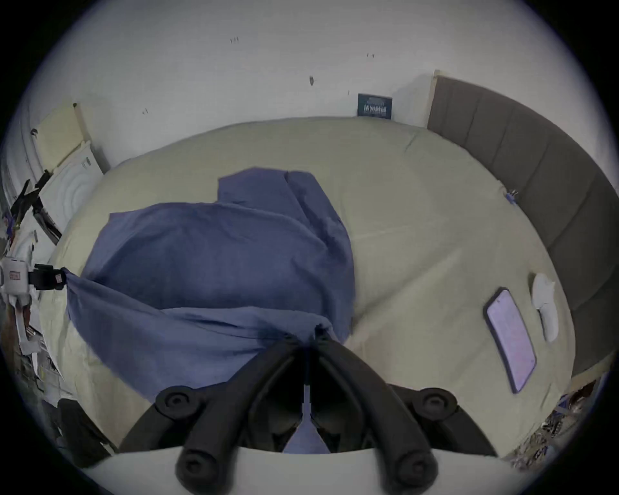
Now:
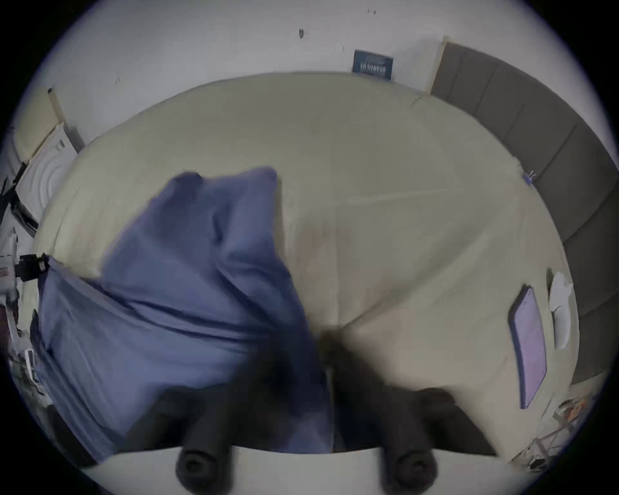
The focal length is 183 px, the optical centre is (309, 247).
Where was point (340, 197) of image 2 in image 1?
[341, 187]
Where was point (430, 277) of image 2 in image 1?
[415, 239]
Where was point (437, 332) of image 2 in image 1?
[426, 281]
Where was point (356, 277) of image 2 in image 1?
[353, 237]
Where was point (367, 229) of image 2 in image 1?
[361, 207]
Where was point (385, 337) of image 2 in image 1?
[378, 280]
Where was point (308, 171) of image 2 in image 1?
[316, 171]
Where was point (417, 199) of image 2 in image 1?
[404, 187]
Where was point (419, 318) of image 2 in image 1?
[407, 269]
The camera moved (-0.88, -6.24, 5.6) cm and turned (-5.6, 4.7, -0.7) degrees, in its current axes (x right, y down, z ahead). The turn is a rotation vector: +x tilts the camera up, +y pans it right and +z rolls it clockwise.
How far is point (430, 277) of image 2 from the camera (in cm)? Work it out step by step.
Same point in image 1: (415, 239)
Lens distortion: too large to triangulate
Depth ~ 16.9 cm
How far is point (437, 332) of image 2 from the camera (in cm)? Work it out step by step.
Same point in image 1: (426, 281)
Lens distortion: too large to triangulate
Depth ~ 14.2 cm
